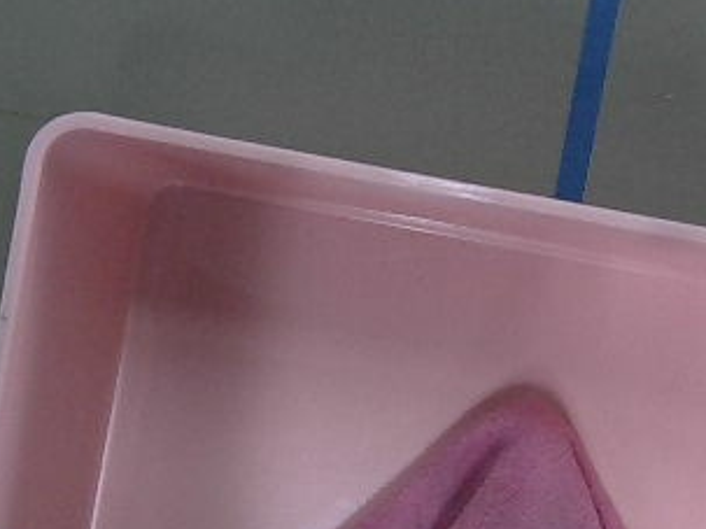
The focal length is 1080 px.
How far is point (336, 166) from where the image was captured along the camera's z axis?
10.85 inches

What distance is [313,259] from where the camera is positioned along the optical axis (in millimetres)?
374

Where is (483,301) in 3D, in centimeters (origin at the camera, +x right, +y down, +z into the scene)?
(4.5, 1.3, 37.3)

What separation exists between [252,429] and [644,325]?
0.464ft

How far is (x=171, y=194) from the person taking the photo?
1.223ft

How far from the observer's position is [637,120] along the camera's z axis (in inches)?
14.74

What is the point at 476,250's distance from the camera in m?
0.373

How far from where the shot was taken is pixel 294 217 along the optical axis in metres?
0.374

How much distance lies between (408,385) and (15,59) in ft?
0.582

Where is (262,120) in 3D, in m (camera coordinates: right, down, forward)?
(-0.032, -0.050, 0.377)

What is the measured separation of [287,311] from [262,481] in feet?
0.199

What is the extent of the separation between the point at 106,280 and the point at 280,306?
0.063 m

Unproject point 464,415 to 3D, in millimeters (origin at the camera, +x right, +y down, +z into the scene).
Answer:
(39, 53, 376)

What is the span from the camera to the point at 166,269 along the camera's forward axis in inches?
14.76

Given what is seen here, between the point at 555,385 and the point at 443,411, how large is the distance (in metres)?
0.040

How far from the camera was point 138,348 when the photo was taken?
376mm

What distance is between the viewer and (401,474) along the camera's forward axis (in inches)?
14.84

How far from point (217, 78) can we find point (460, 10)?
0.087m
